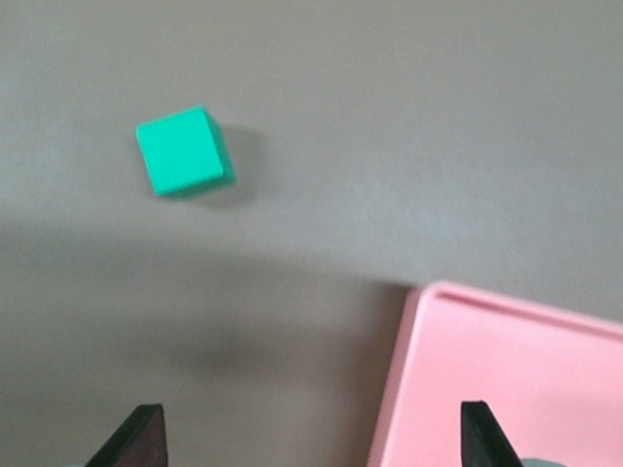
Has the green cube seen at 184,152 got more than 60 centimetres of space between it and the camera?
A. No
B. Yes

A.

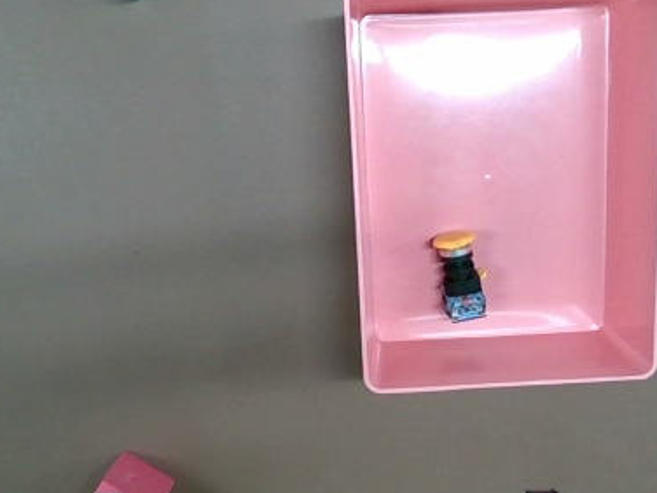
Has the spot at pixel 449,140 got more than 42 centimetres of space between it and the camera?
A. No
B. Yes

B.

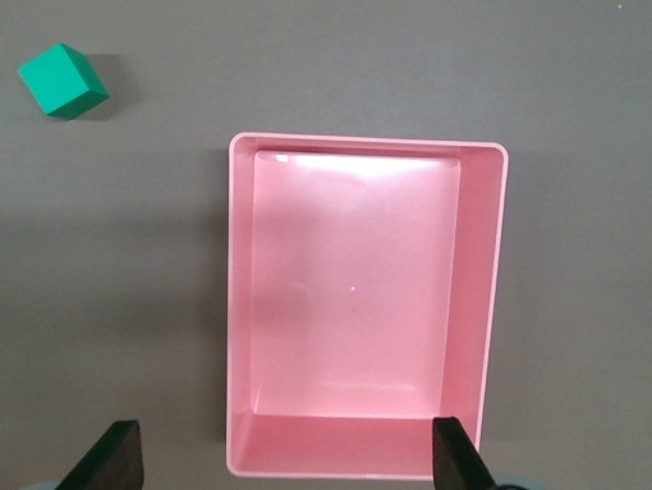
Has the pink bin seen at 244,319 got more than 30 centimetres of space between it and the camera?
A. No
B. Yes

B.

